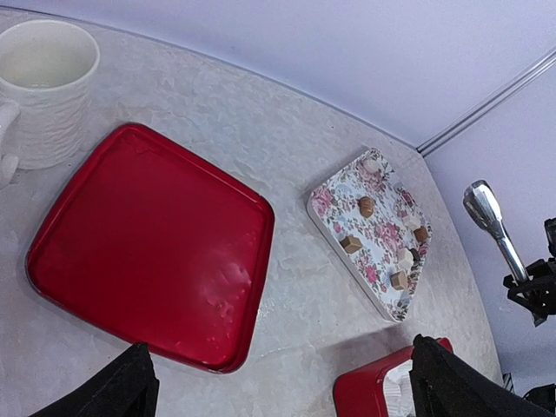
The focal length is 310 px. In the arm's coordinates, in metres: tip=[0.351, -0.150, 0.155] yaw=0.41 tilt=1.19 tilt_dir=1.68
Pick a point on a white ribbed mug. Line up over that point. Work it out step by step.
White ribbed mug: pixel (49, 56)
Spot straight below the gripper: (162, 377)
Gap right in the picture ~ -0.176 m
Gap up in the picture ~ 0.202 m
Picture right, in the arm's axes = (cos(yaw), sin(yaw)) = (cos(0.41), sin(0.41)) = (0.917, 0.399)
Picture up, in the arm's axes = (-sin(yaw), cos(yaw)) = (-0.399, 0.917)
Move = gap right * picture right + gap up * picture up = -0.176 * (0.917, 0.399) + 0.202 * (-0.399, 0.917) = (-0.242, 0.115) m
Target = tip + move = (0.351, -0.150) + (-0.242, 0.115) = (0.109, -0.035) m
Length of the move = sqrt((-0.242)**2 + 0.115**2) = 0.268 m
Lined up to begin with (within 0.02 m)? 0.268 >= 0.02, so no
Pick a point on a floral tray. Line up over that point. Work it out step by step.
Floral tray: pixel (333, 208)
Spot straight below the gripper: (162, 377)
Gap right in the picture ~ 0.193 m
Gap up in the picture ~ 0.230 m
Picture right, in the arm's axes = (cos(yaw), sin(yaw)) = (cos(0.41), sin(0.41)) = (0.917, 0.399)
Picture up, in the arm's axes = (-sin(yaw), cos(yaw)) = (-0.399, 0.917)
Move = gap right * picture right + gap up * picture up = 0.193 * (0.917, 0.399) + 0.230 * (-0.399, 0.917) = (0.085, 0.288) m
Target = tip + move = (0.351, -0.150) + (0.085, 0.288) = (0.436, 0.138) m
Length of the move = sqrt(0.085**2 + 0.288**2) = 0.300 m
Lined up to begin with (within 0.02 m)? 0.300 >= 0.02, so no
